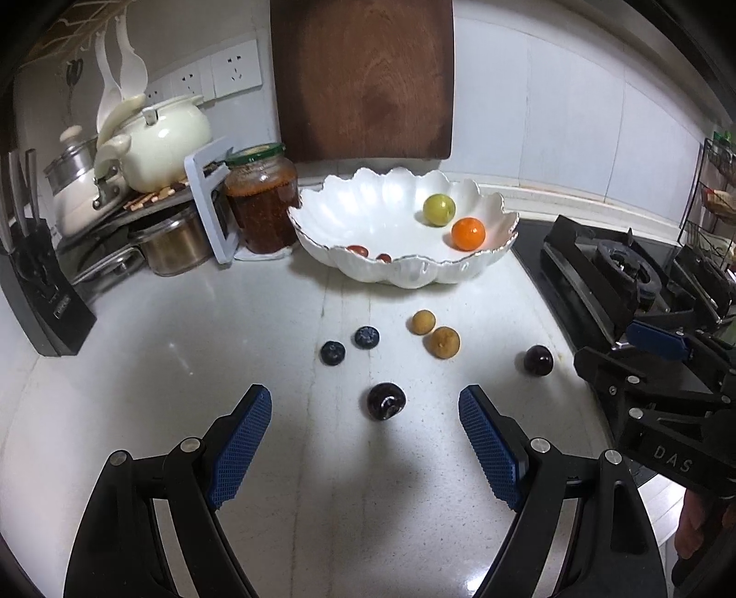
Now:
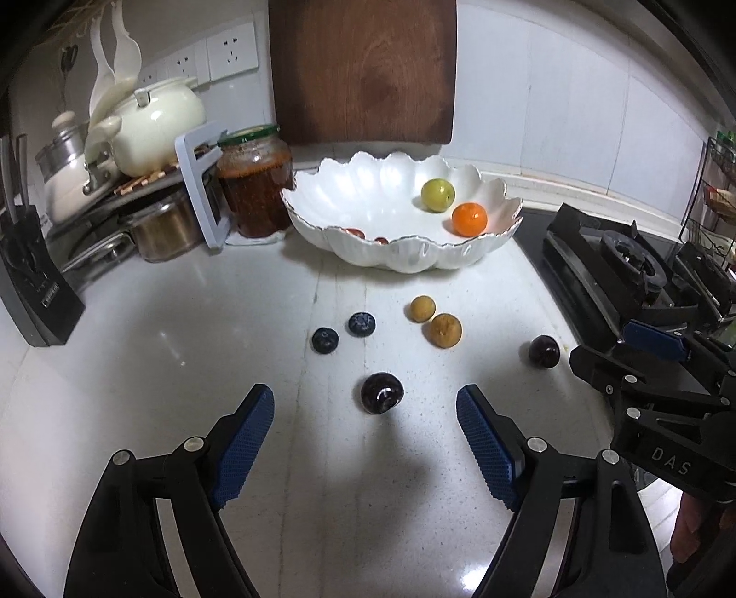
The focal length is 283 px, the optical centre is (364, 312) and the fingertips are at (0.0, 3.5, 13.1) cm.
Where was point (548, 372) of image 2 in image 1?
[542, 380]
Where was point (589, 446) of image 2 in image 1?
[584, 449]
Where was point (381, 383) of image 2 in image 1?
[385, 392]
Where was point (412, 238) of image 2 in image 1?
[412, 257]
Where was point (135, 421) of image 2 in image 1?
[142, 428]
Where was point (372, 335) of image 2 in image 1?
[376, 347]
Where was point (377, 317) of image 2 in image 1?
[381, 330]
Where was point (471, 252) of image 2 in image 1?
[469, 268]
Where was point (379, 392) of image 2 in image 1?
[383, 400]
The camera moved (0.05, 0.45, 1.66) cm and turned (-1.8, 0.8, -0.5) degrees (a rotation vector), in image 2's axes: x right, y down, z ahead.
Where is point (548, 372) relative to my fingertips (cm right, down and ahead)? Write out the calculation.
In image 1: (542, 380)
Lens distortion: too large to triangulate
Estimated depth: about 20.1 cm
Right of the camera: about 15.8 cm
Down from the camera: about 5.1 cm
Offset = (right, down, depth) - fingertips = (15.8, 5.1, 20.1) - (0.0, 3.5, 13.1) = (15.8, 1.6, 7.0) cm
Between the fingers? no
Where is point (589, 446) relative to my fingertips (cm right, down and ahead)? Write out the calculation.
In image 1: (584, 449)
Lens distortion: too large to triangulate
Estimated depth: about 14.8 cm
Right of the camera: about 17.4 cm
Down from the camera: about 10.4 cm
Offset = (right, down, depth) - fingertips = (17.4, 10.4, 14.8) - (0.0, 3.5, 13.1) = (17.4, 6.9, 1.7) cm
Between the fingers? no
